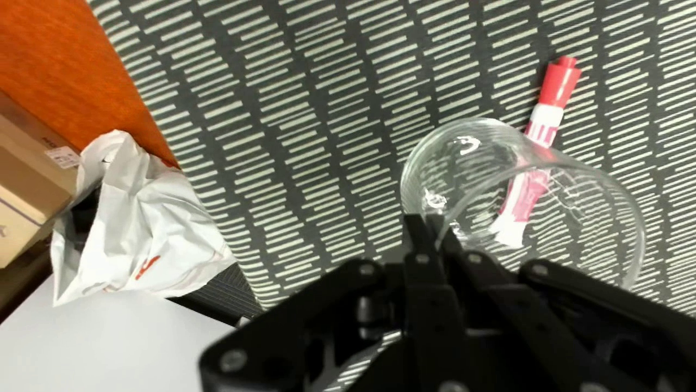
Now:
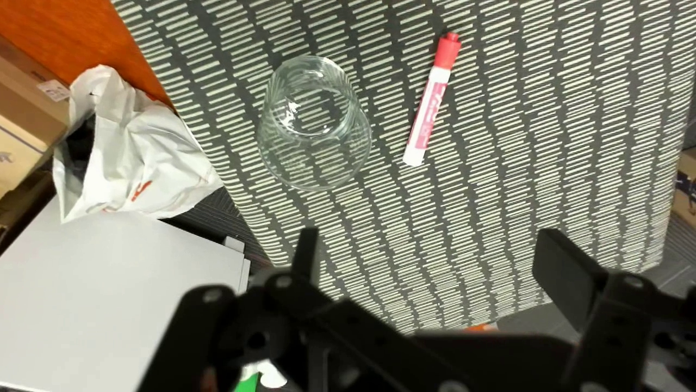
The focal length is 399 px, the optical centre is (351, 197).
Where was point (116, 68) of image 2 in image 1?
[131, 133]
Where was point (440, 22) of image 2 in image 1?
[546, 45]
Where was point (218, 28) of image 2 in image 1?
[243, 56]
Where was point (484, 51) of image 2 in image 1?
[606, 84]
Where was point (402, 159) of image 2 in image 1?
[491, 235]
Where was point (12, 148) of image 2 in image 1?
[7, 220]
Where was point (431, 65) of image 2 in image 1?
[534, 103]
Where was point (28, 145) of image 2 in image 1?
[25, 216]
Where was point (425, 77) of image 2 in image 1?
[525, 120]
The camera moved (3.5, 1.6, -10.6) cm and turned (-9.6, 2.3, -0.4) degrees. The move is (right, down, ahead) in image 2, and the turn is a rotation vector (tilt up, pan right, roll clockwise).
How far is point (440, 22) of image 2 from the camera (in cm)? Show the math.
Match in image 1: (546, 45)
Lens distortion: small
Corrected for the turn = (546, 45) rotated by (9.6, -2.3, 0.4) degrees = (543, -32)
Parallax in x = 543 − 440 = 103 px
Pixels from centre = 543 − 351 = 192 px
Depth = (focal length × move right − pixels from centre × move ahead) ÷ parallax = (399 × 3.5 − 192 × (-10.6)) ÷ 103 = (1396.5 − (-2035.2)) ÷ 103 = 3431.7 ÷ 103 = 33.3 cm
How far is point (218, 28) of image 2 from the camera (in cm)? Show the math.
Match in image 1: (243, 56)
Lens distortion: small
Corrected for the turn = (243, 56) rotated by (9.6, -2.3, 0.4) degrees = (218, -28)
Parallax in y = -28 − 28 = -56 px
Pixels from centre = -28 − 197 = -225 px
Depth = (focal length × move down − pixels from centre × move ahead) ÷ parallax = (399 × 1.6 − (-225) × (-10.6)) ÷ (-56) = (638.4 − 2385) ÷ (-56) = -1746.6 ÷ (-56) = 31.2 cm
